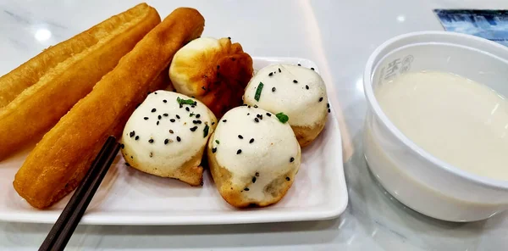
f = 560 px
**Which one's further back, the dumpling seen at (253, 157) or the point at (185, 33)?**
I'd go with the point at (185, 33).

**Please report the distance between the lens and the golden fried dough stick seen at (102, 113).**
The golden fried dough stick seen at (102, 113) sits about 347 millimeters away.

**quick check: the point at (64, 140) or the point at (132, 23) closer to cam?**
Looks like the point at (64, 140).

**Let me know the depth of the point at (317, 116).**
About 355 millimeters.

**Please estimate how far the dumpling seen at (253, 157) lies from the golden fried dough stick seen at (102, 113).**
Around 102 millimeters.

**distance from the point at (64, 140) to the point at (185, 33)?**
125 millimeters

